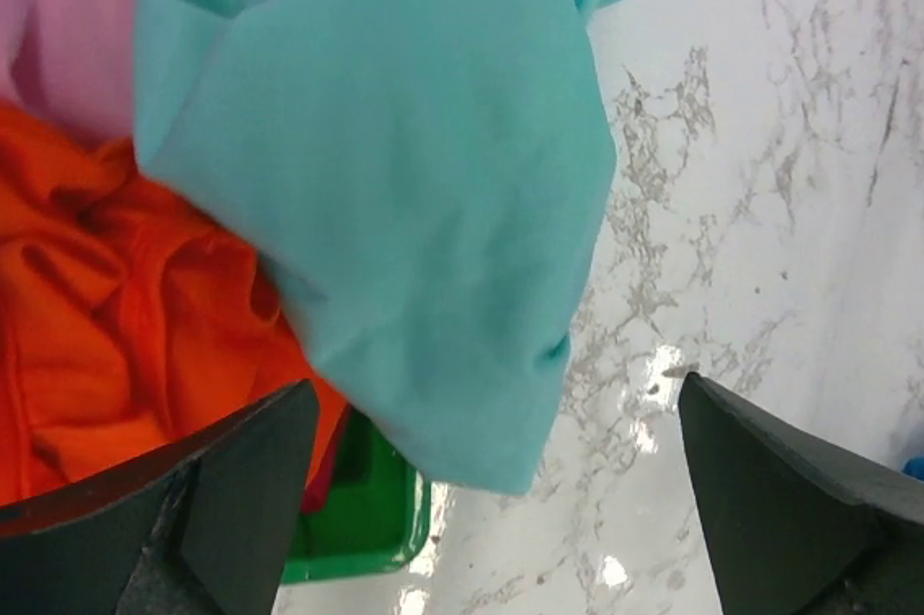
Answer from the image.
The way the green basket at (x=371, y=526) must go, vertically in the frame, to land at the blue cloth at (x=368, y=93) is up.
Distance to the camera of the green basket at (x=371, y=526), compared with the blue cloth at (x=368, y=93): farther.
The green basket at (x=371, y=526) is out of line with the gripper, and to fix that it must be moved in the image to the right.
In the image, the sideways direction away from the blue cloth at (x=368, y=93) for the gripper is right.
